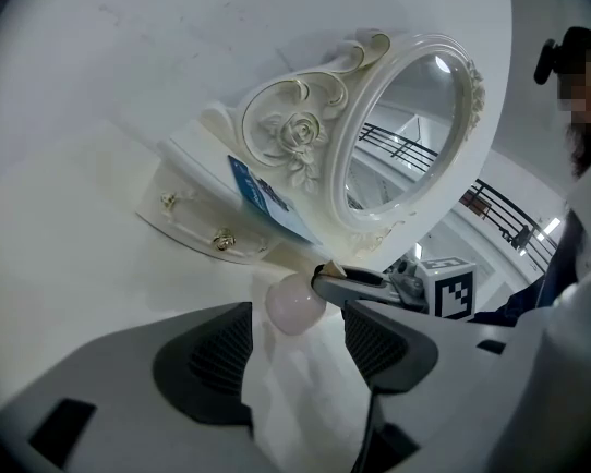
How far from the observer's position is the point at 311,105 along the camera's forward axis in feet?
0.668

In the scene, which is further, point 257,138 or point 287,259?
point 287,259

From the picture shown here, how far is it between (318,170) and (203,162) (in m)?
0.227

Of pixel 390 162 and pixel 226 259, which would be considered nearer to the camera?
pixel 226 259

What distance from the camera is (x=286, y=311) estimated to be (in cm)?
19.1

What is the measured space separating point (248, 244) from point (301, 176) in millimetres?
171

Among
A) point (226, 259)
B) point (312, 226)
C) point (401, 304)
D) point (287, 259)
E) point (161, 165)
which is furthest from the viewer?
point (312, 226)

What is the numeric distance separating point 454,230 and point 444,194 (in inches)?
96.84

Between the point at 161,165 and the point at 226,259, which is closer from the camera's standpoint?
the point at 161,165

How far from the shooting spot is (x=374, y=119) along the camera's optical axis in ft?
14.941

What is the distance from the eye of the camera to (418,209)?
56.4 cm

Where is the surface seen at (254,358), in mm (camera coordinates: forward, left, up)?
(146, 42, -123)

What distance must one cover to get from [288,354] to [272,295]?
0.251ft

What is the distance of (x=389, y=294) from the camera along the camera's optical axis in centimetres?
16.0

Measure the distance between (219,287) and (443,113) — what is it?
5.608 m

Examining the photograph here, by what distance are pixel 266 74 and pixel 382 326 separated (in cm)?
28.4

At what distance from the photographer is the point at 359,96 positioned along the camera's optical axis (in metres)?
0.201

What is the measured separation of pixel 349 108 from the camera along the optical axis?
0.703 feet

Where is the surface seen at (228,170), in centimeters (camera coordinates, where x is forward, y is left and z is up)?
(15.0, 6.7, 6.5)

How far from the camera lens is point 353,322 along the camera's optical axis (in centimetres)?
8.9

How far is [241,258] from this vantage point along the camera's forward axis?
0.701 feet

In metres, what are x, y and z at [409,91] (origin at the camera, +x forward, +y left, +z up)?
(2.986, -3.228, 4.092)

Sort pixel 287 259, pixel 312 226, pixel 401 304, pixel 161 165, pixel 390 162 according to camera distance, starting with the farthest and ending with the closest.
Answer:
1. pixel 390 162
2. pixel 312 226
3. pixel 287 259
4. pixel 401 304
5. pixel 161 165
